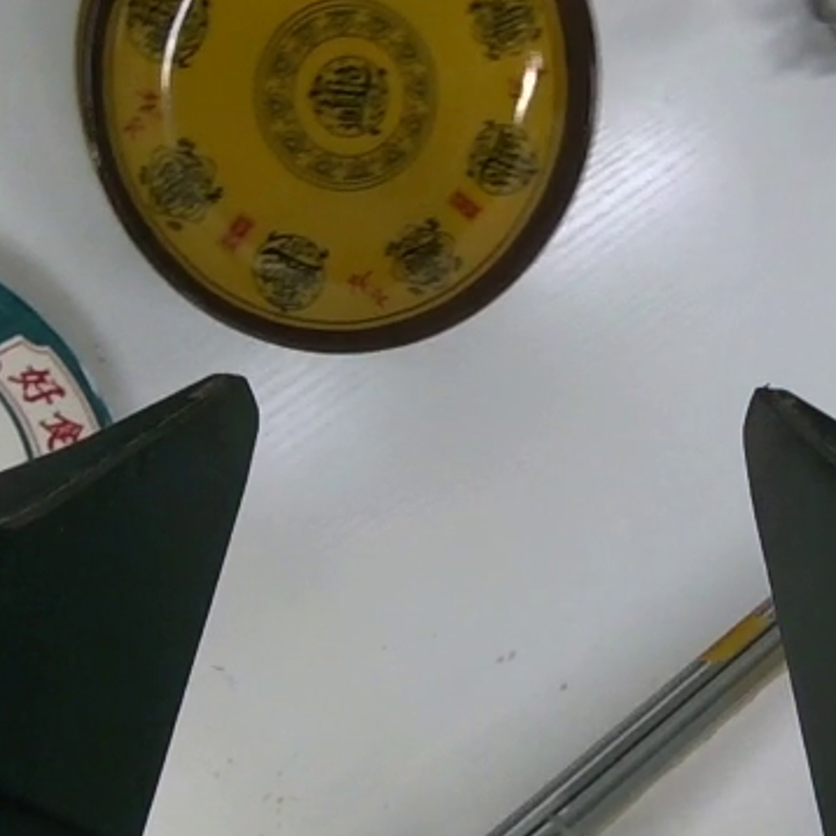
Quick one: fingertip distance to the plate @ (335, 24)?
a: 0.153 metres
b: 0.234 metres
a: 0.153 metres
